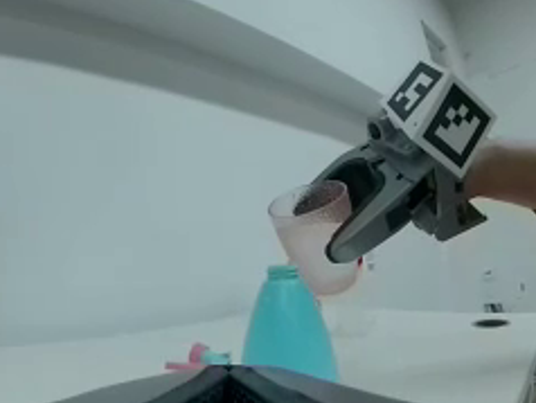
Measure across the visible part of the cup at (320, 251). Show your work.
True size ≈ 11.2 cm
Edge pixels: (304, 188), (331, 295)
Apparent size = √((331 − 304)² + (295 − 188)²) = 110 px
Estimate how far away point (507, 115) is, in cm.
206.3
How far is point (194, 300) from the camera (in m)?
0.78
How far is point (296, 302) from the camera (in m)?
0.24
